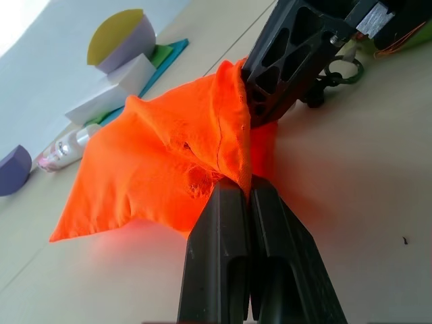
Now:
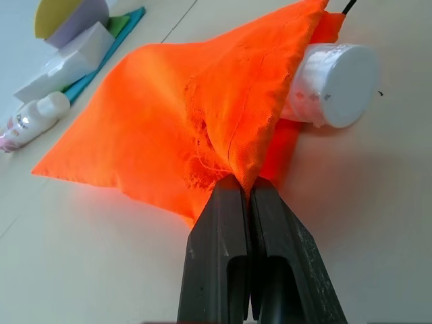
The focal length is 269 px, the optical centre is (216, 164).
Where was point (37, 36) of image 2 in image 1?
[88, 63]
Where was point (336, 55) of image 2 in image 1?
moved
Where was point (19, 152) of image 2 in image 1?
[59, 174]
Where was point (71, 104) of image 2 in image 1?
hidden
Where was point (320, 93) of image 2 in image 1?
moved
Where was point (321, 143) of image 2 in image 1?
hidden
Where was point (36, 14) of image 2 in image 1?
[90, 43]
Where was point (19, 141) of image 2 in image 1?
[59, 164]
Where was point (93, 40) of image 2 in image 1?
[135, 71]
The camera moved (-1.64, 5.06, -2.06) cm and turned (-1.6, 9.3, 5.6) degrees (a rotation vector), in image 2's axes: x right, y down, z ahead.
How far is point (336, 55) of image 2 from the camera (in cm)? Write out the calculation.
In image 1: it moved, so can't triangulate
Depth ≈ 10.3 cm
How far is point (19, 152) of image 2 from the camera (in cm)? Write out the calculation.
In image 1: (59, 174)
Lens distortion: small
Without the rotation = (59, 174) rotated by (1.6, -9.3, -5.6) degrees = (-4, 187)
Disparity in y = 187 − 152 = 35 px
Pixels from centre = 187 − 164 = 23 px
Depth = (focal length × move down − pixels from centre × move ahead) / disparity = (269 × 5.06 − 23 × (-2.06)) / 35 = (1361.14 − (-47.38)) / 35 = 1408.52 / 35 = 40.2 cm
